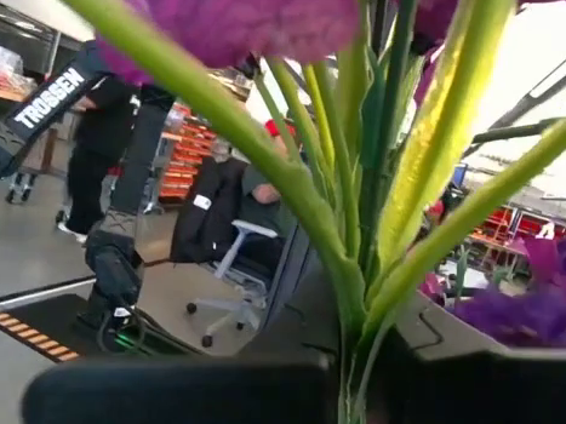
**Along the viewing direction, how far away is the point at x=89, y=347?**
approximately 0.534 metres

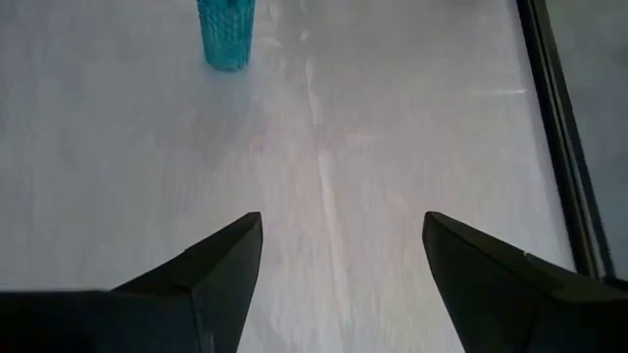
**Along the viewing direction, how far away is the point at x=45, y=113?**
approximately 0.341 metres

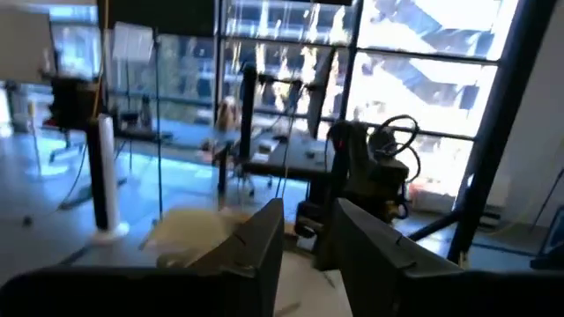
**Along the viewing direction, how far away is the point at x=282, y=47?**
approximately 3.216 metres

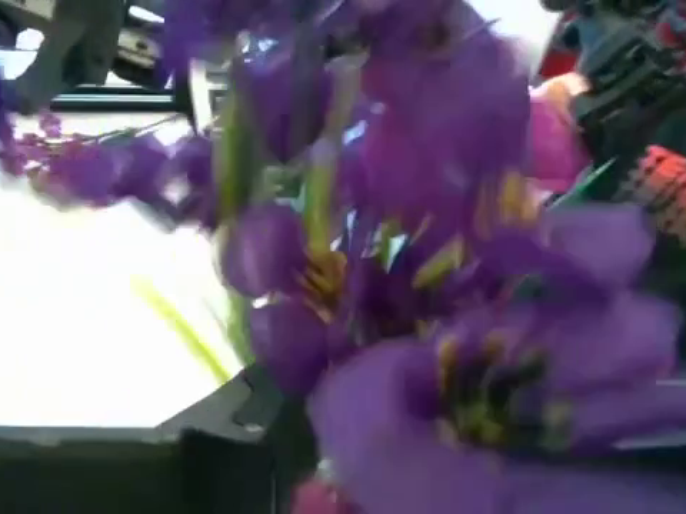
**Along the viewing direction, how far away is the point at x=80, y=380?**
approximately 0.355 metres

